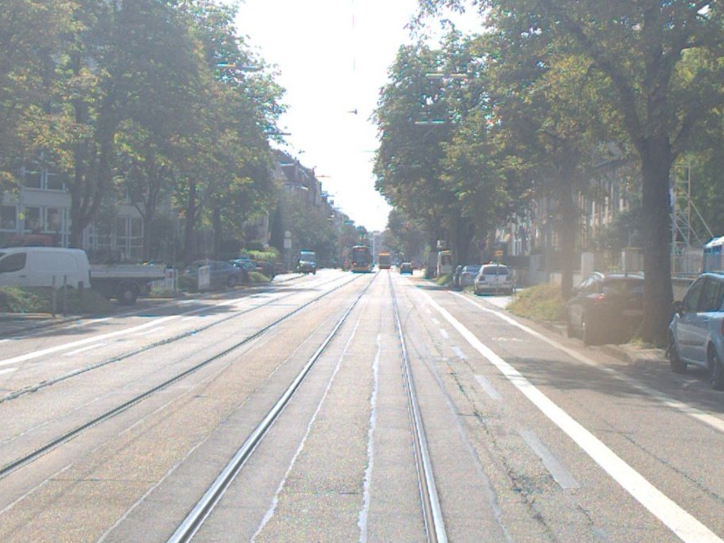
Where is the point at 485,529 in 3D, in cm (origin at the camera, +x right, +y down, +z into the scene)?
(71, 143, 738)

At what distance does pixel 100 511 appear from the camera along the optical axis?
8004 millimetres

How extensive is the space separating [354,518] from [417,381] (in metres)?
9.04

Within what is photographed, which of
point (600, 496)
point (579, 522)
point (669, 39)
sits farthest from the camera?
point (669, 39)

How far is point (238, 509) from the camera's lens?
26.3ft

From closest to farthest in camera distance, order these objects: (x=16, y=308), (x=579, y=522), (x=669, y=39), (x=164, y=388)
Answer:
(x=579, y=522) → (x=164, y=388) → (x=669, y=39) → (x=16, y=308)

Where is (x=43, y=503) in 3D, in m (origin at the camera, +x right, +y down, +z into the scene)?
(-1.99, 1.38, 8.15)

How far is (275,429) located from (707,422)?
4661 millimetres

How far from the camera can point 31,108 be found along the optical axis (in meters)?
36.2

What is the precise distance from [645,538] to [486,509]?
1.20 m

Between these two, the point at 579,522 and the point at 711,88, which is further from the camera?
the point at 711,88

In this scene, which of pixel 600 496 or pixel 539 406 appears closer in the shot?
pixel 600 496

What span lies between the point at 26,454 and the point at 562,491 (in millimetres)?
4254

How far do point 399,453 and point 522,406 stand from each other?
159 inches

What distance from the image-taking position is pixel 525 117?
37.0 meters

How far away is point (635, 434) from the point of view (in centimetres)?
1213

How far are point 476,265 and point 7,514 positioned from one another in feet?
220

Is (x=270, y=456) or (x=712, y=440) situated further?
(x=712, y=440)

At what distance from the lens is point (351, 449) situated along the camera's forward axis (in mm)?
10628

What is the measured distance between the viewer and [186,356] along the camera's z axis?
67.6ft

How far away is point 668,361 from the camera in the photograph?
2182 cm

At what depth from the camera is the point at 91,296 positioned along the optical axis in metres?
37.7

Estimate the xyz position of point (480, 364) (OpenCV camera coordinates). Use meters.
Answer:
(1.86, 1.39, 19.97)
